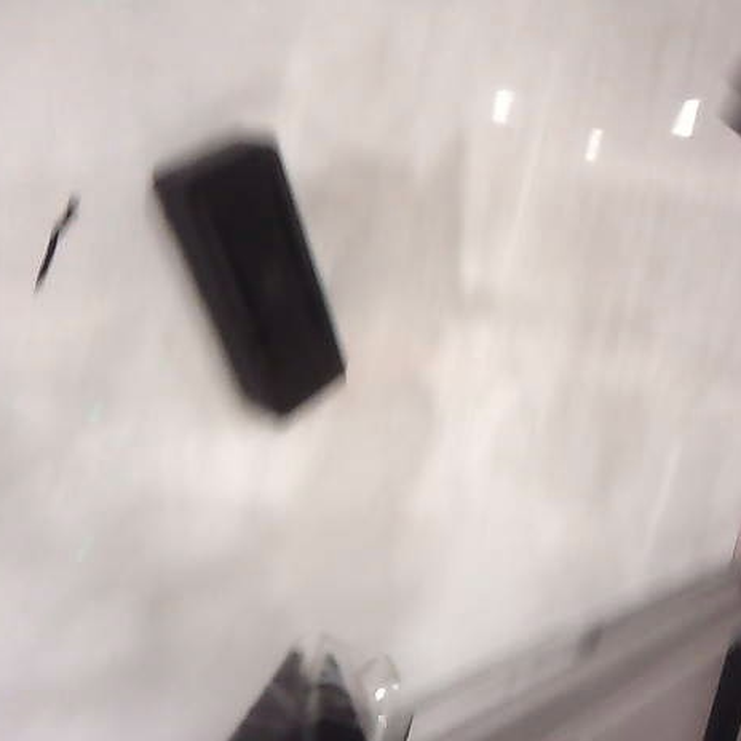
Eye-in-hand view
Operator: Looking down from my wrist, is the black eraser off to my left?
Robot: yes
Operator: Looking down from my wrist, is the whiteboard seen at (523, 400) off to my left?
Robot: no
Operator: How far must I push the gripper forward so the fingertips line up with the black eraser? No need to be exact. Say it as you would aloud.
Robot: twenty-four centimetres
